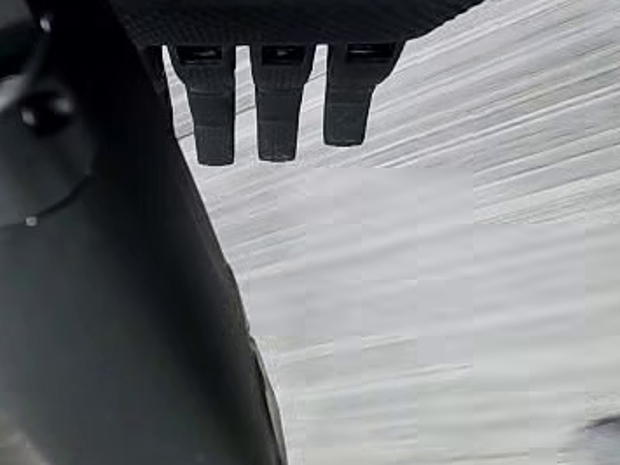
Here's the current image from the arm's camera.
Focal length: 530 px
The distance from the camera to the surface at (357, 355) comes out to 66.7 cm.
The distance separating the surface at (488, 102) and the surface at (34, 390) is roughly 63.7 cm.
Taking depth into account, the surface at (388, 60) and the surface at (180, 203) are 7.4 cm apart.
